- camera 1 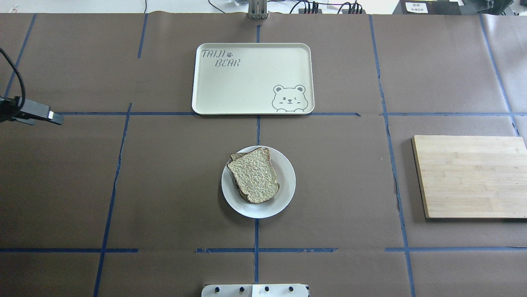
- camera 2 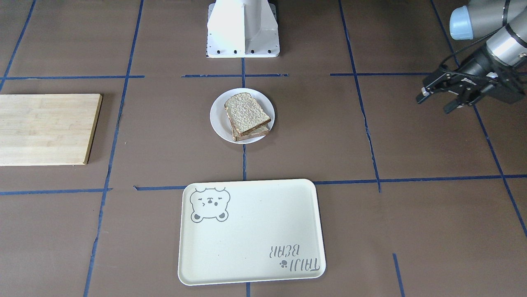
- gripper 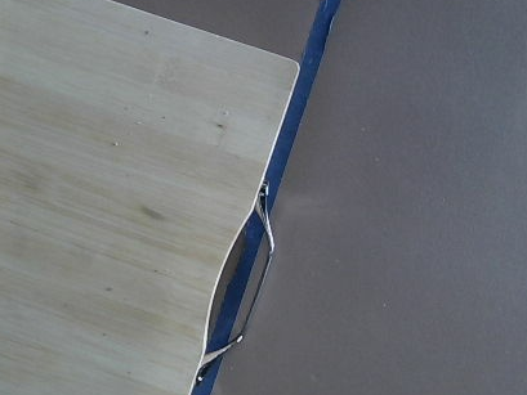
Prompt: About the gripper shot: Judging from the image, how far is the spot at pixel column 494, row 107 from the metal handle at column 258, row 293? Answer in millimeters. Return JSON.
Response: {"estimate_mm": 161}

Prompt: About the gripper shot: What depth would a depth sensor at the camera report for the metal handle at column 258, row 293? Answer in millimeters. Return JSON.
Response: {"estimate_mm": 330}

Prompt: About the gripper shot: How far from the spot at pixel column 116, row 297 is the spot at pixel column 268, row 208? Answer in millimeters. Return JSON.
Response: {"estimate_mm": 96}

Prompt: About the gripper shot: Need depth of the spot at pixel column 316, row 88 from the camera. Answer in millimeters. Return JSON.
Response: {"estimate_mm": 324}

